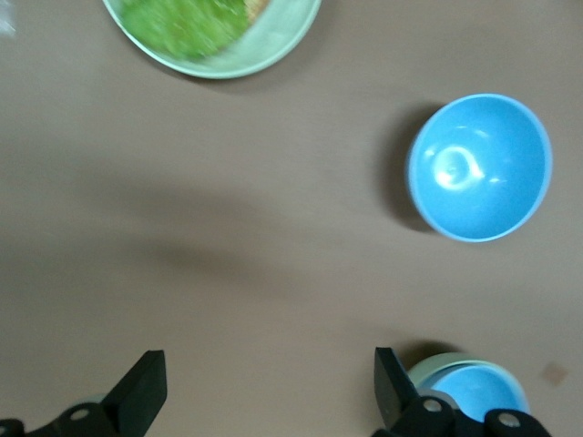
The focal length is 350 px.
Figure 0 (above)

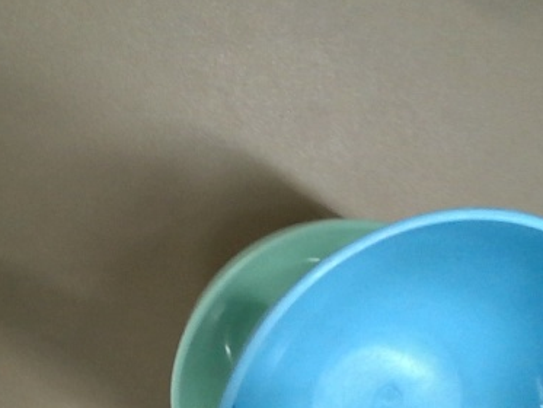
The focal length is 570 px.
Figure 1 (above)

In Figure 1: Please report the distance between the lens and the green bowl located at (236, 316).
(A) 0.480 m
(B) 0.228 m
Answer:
B
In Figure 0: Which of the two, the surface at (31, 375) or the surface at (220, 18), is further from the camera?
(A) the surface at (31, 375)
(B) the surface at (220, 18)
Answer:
A
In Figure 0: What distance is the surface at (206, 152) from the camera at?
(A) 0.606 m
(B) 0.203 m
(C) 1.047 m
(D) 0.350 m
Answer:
D
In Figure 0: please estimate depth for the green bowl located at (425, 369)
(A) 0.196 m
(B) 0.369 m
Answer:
B
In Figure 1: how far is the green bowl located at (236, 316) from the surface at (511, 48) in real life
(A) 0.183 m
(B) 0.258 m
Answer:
A
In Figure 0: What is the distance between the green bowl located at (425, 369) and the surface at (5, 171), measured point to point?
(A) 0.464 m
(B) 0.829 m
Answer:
A
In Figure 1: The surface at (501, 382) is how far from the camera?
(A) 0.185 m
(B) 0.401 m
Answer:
A
